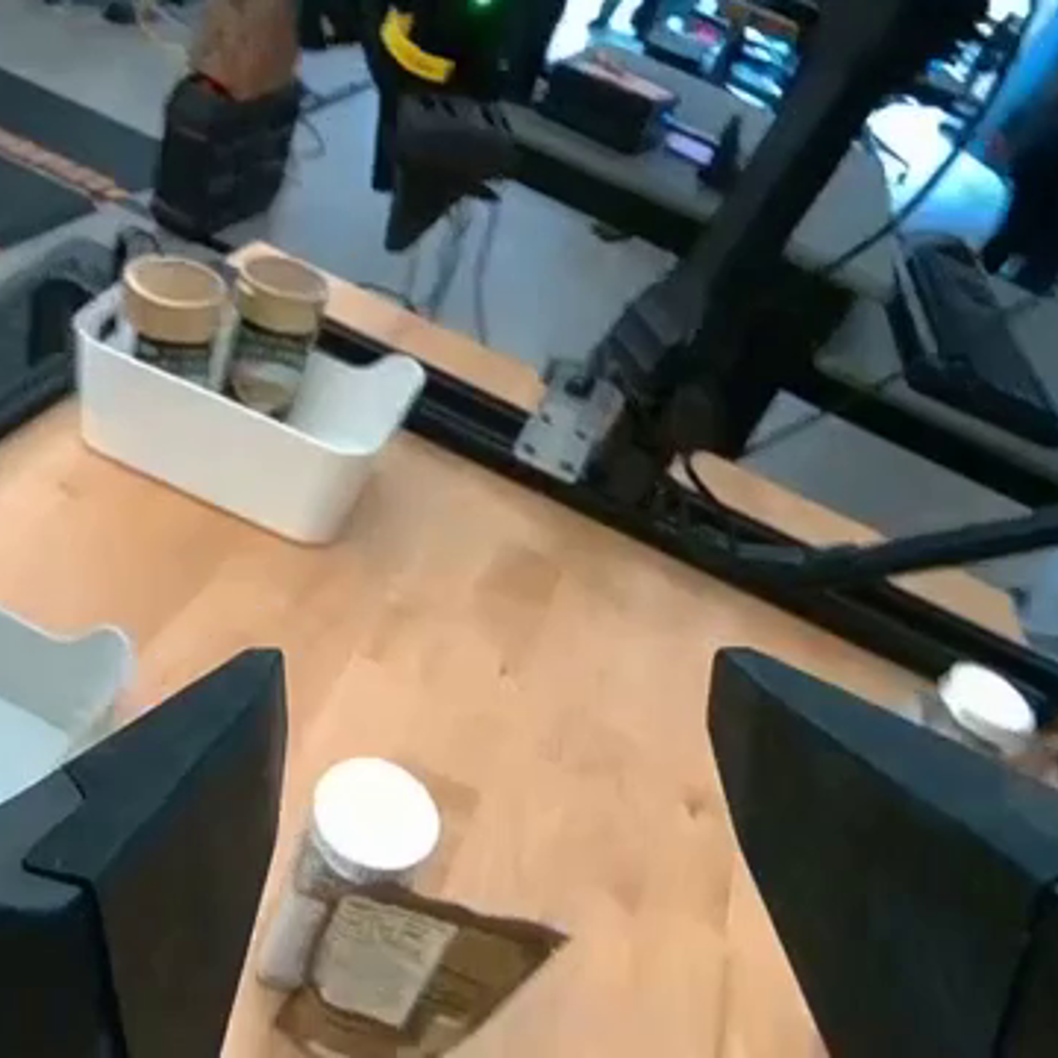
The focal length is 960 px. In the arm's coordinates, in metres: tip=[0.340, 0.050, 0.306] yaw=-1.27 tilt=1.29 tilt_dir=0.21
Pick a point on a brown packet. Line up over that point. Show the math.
Brown packet: pixel (418, 959)
Spot straight below the gripper: below the picture
Gap right in the picture ≈ 0.065 m
Gap up in the picture ≈ 0.098 m
Picture right, in the arm's axes = (cos(yaw), sin(yaw)) = (cos(-1.27), sin(-1.27)) = (0.296, -0.955)
Picture up, in the arm's axes = (-sin(yaw), cos(yaw)) = (0.955, 0.296)
Move = gap right · picture right + gap up · picture up = 0.065 · (0.296, -0.955) + 0.098 · (0.955, 0.296) = (0.113, -0.033) m
Goal = tip + move = (0.340, 0.050) + (0.113, -0.033) = (0.453, 0.017) m
Distance to move = √(0.113² + (-0.033)²) = 0.118 m
Lined up before moving (within 0.02 m)? 0.118 ≥ 0.02, so no
